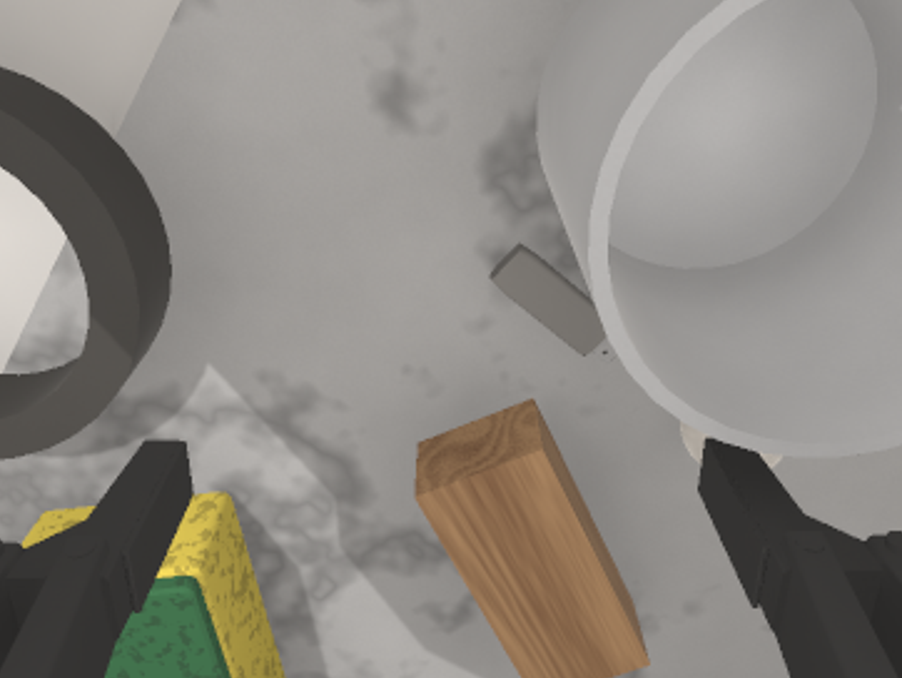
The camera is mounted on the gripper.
1. Q: fingertip offset to the block at pixel (x=529, y=552) in gripper frame?
(A) 2.3 centimeters to the left, then 5.5 centimeters up, then 3.6 centimeters forward (B) 2.3 centimeters to the right, then 5.5 centimeters down, then 3.6 centimeters forward (C) 2.3 centimeters to the right, then 5.5 centimeters up, then 3.6 centimeters forward (D) 2.3 centimeters to the left, then 5.5 centimeters down, then 3.6 centimeters forward
B
2. Estimate how much forward motion is left before the fingertips come level with the mug at pixel (x=853, y=175).
(A) 2.7 centimeters (B) 5.3 centimeters
B
3. how much to nudge the hand left or right for the mug at pixel (x=853, y=175)
(A) 10.1 centimeters to the right (B) 10.1 centimeters to the left
A
4. Give the straight-line distance between the plug and the tool tip.
(A) 6.1 centimeters (B) 12.0 centimeters
A
5. What translation, sideways and vertical only, points the jaws at point (x=123, y=315)?
(A) 7.7 centimeters to the right, then 1.8 centimeters up (B) 7.7 centimeters to the left, then 1.8 centimeters up
B
6. on the wrist cam picture how far up or down is the mug at pixel (x=853, y=175) from where the fingers aim
(A) 4.7 centimeters down (B) 4.7 centimeters up
B
7. Along the approach axis only, how far from the fingertips to point (x=123, y=315)?
(A) 1.1 centimeters (B) 0.6 centimeters (C) 3.6 centimeters (D) 2.0 centimeters
C
